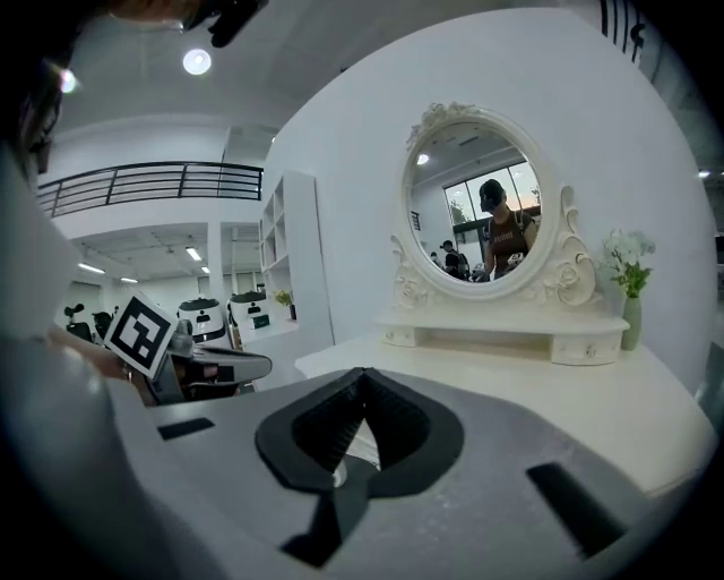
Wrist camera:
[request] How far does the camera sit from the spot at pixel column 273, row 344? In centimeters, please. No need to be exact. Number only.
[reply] 95
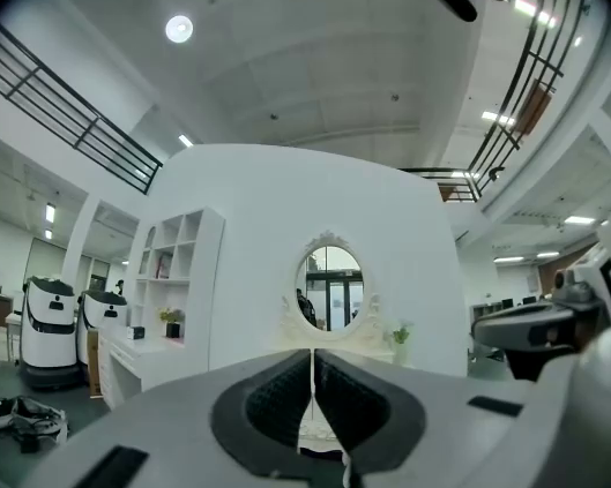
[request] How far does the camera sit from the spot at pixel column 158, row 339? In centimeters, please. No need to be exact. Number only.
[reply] 102
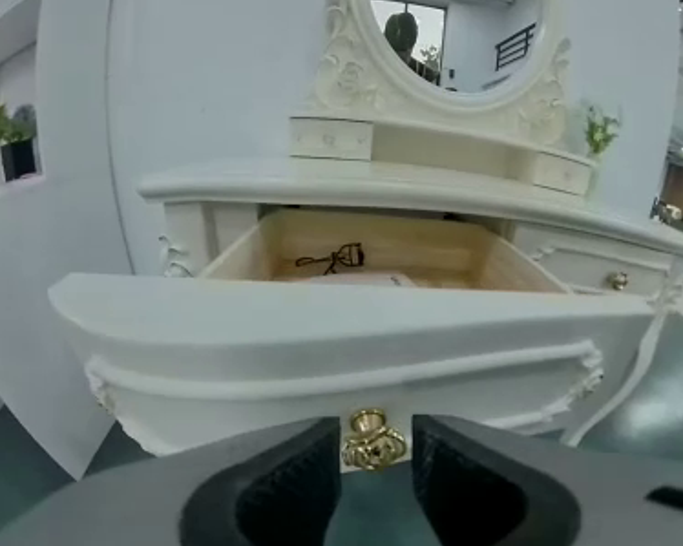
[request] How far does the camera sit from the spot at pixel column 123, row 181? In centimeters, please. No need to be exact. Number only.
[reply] 75
